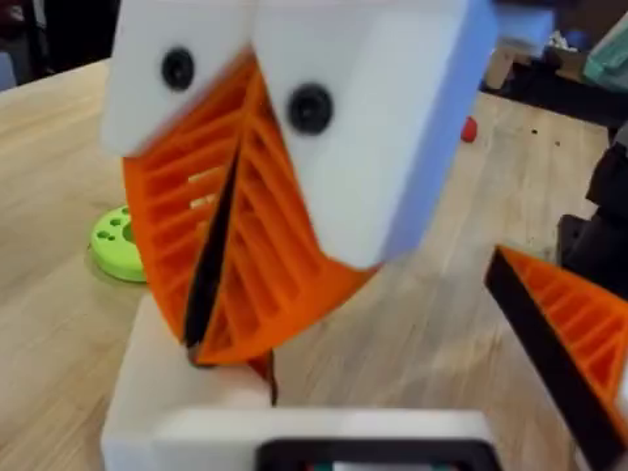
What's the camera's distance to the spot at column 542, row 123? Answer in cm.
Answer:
84.7 centimeters.
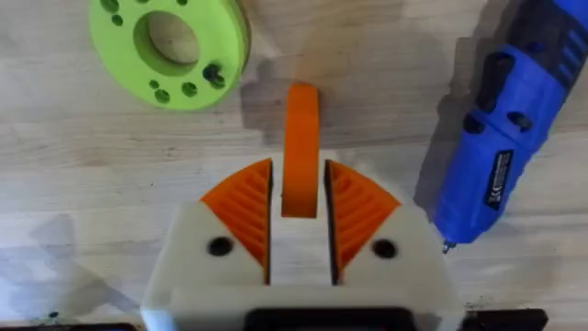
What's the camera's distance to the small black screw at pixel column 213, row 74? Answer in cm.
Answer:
19.8 centimeters.
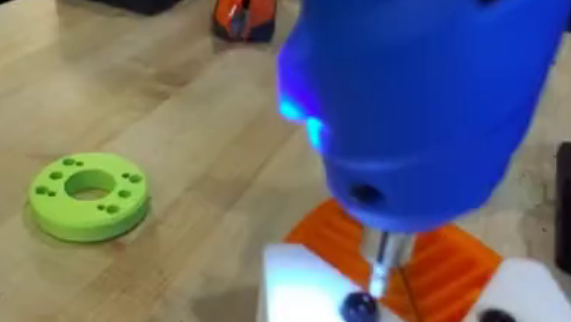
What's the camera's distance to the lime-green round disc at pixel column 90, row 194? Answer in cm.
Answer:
41.6 centimeters.
